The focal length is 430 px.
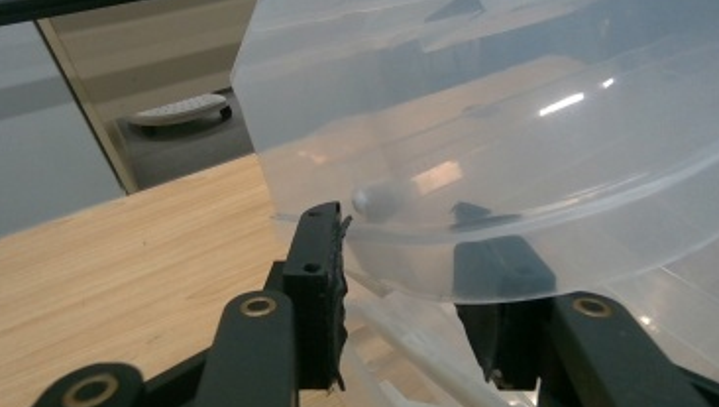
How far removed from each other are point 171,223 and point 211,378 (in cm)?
38.7

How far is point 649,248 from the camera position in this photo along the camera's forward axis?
0.243 ft

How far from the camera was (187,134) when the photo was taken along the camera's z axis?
1811 mm

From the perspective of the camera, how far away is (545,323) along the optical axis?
0.252 feet

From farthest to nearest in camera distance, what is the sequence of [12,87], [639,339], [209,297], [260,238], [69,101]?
[69,101] > [12,87] > [260,238] > [209,297] > [639,339]

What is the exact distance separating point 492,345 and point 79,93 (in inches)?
55.44

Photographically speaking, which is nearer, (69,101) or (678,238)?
(678,238)

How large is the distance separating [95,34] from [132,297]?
110.5 cm

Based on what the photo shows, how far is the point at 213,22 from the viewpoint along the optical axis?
4.170ft

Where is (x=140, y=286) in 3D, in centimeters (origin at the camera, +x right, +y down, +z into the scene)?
(-18.0, 6.8, 34.5)

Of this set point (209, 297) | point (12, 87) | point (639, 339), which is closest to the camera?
point (639, 339)

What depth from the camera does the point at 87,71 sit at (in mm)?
1175

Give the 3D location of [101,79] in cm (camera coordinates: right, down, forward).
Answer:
(-73.3, -35.1, 120.1)

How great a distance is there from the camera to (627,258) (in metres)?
0.07

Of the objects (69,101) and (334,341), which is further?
(69,101)

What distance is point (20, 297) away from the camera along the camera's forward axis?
1.127 feet

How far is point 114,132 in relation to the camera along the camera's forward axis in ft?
4.96

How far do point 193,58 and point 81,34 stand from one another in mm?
288

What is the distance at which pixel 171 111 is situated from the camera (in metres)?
1.76

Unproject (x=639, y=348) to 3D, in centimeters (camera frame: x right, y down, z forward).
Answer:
(4.1, 2.1, 6.1)

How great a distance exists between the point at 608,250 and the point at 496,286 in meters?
0.02

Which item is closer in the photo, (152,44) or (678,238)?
(678,238)
